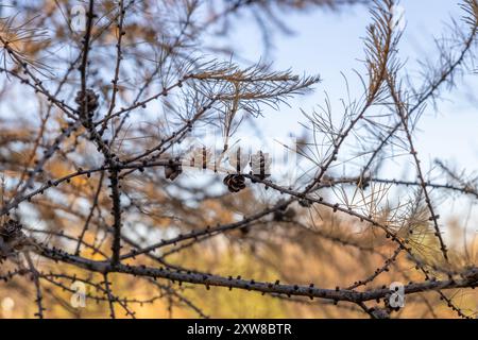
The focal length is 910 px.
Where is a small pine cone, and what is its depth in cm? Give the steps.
Pixel: (260, 165)
Edges: (258, 151), (263, 179)
Size in the image = √((263 - 258)² + (179 - 151)²) = 28 px
True size ≈ 2.1 cm
Depth = focal length · true size / size in the image = 910 · 2.1 / 28 = 68.2 cm
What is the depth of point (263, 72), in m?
0.680
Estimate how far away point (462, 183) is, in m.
0.799
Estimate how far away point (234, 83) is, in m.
0.690
